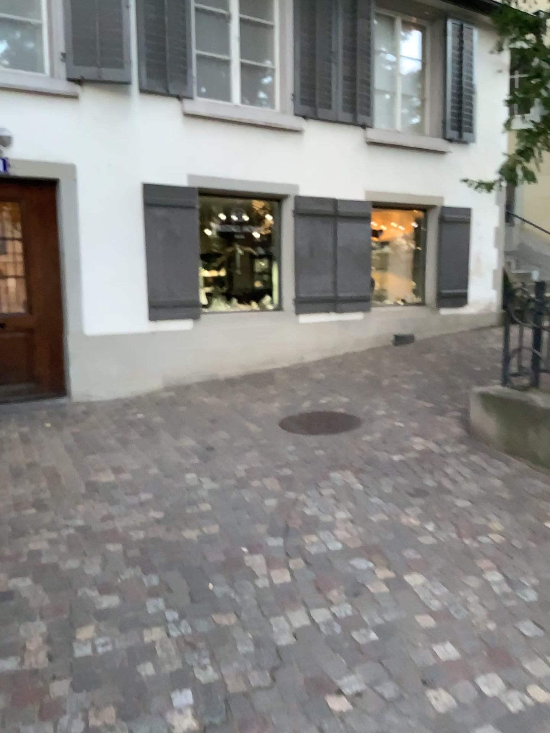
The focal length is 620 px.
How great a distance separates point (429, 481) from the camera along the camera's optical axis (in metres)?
4.11

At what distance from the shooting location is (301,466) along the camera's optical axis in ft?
14.5

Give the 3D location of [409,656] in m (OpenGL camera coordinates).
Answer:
(0.52, -1.14, -2.37)

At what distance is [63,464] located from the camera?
15.0 feet

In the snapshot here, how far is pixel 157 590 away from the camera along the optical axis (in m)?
2.81

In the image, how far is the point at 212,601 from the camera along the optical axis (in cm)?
272

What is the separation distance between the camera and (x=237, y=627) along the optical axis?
2.54 m

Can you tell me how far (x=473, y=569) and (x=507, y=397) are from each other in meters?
1.78

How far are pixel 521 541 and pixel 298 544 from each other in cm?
120

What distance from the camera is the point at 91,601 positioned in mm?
2705

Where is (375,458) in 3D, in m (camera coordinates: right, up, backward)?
(0.75, -0.74, -4.55)

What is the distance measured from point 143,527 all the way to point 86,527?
324mm

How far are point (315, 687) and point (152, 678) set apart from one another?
1.92ft

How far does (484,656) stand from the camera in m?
2.38

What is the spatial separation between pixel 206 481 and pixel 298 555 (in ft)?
3.83

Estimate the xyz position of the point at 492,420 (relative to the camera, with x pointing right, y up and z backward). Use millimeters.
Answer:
(1624, -464, -4582)

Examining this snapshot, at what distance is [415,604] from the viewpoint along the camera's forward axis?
2.72m
